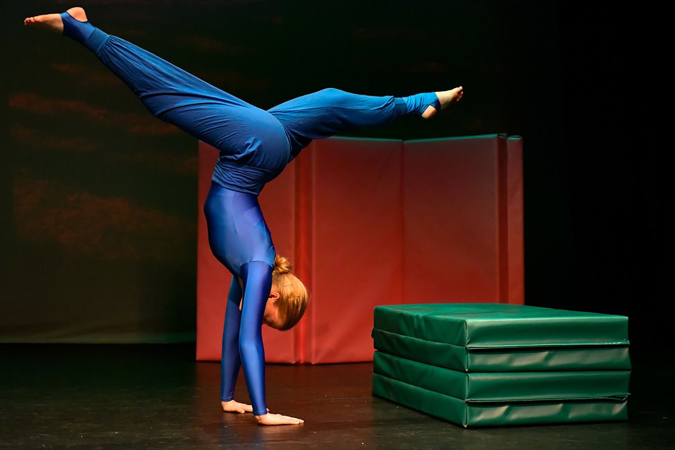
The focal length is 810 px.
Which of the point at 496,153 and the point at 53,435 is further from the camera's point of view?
the point at 496,153

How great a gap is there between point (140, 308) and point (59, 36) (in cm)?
227

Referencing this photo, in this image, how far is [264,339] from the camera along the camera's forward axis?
509 centimetres

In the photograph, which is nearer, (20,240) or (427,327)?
(427,327)

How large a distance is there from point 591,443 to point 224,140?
174cm

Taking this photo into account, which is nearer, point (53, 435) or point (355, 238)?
point (53, 435)

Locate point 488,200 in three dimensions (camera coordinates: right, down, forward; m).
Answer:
(0.92, -0.15, 4.92)

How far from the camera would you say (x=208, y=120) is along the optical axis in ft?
10.3

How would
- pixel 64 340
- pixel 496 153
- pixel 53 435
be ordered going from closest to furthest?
pixel 53 435 < pixel 496 153 < pixel 64 340

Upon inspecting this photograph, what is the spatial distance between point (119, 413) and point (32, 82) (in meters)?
3.94

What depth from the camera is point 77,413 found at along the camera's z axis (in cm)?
332

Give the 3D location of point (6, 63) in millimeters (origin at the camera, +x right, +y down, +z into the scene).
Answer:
(-2616, -1274, 6381)

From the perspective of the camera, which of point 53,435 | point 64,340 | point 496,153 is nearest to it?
point 53,435

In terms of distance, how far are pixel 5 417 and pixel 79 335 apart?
325cm

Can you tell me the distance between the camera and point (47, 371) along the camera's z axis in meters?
4.64

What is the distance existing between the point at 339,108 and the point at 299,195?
70.0 inches

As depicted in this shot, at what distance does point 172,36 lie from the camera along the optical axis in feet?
21.6

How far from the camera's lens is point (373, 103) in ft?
10.8

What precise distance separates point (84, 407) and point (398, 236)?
237cm

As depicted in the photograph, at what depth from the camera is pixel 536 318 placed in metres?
3.06

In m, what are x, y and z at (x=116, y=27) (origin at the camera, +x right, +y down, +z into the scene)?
(-1.79, -1.60, 6.55)

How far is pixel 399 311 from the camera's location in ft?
11.6

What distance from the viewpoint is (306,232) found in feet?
16.5
